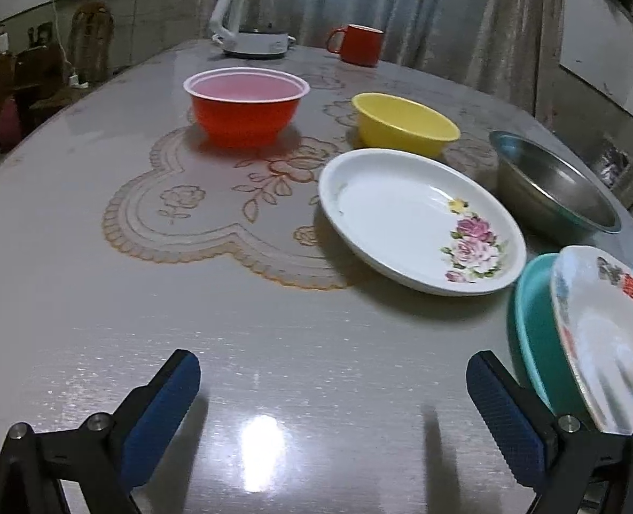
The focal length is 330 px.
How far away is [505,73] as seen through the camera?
4.511 feet

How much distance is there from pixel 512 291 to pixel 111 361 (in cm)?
25.1

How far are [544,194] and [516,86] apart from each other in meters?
1.714

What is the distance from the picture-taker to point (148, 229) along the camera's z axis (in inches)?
7.55

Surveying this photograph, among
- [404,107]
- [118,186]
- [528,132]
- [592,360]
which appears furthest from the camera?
[528,132]

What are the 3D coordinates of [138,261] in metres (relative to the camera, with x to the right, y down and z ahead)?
(-0.105, 0.003, 0.173)

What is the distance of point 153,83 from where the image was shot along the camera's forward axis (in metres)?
0.394

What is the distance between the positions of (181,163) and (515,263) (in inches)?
10.36

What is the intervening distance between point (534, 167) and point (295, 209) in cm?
30.4

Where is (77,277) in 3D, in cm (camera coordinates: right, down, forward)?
(-14.1, 1.2, 15.6)

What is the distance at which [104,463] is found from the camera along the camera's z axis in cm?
5.1

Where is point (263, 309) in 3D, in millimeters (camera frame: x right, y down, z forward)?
(-28, 27, 167)

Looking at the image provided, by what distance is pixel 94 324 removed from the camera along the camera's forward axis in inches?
5.49

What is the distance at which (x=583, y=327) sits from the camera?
17.1cm

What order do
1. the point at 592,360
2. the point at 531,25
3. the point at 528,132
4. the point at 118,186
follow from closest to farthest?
the point at 592,360 < the point at 118,186 < the point at 528,132 < the point at 531,25

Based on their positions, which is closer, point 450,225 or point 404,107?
point 450,225

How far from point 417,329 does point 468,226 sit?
11.4cm

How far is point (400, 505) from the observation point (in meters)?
0.105

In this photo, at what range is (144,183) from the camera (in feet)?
0.736

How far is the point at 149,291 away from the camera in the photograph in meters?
0.161

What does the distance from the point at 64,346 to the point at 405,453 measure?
0.566 feet

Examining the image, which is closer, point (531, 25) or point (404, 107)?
point (404, 107)

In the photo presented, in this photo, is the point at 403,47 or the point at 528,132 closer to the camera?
the point at 528,132
